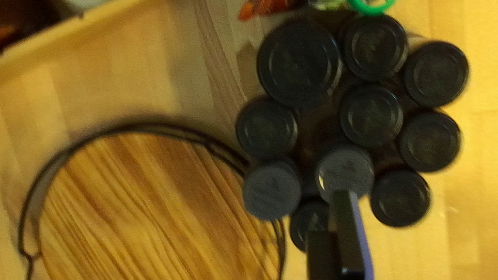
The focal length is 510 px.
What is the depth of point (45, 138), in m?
0.477
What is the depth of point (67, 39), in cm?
38.3
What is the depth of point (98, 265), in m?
0.485
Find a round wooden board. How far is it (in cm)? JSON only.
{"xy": [162, 256], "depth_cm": 47.9}
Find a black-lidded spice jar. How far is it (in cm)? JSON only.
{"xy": [430, 136], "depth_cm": 35.1}
